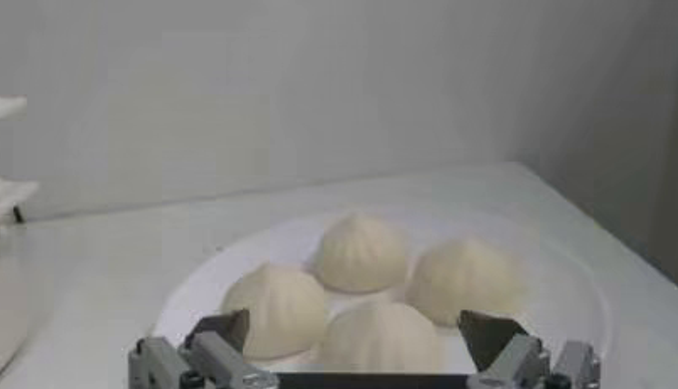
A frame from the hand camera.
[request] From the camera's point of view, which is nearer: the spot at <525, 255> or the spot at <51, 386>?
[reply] the spot at <51, 386>
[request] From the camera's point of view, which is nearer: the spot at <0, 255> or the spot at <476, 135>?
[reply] the spot at <0, 255>
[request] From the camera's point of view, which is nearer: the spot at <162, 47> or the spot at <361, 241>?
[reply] the spot at <361, 241>
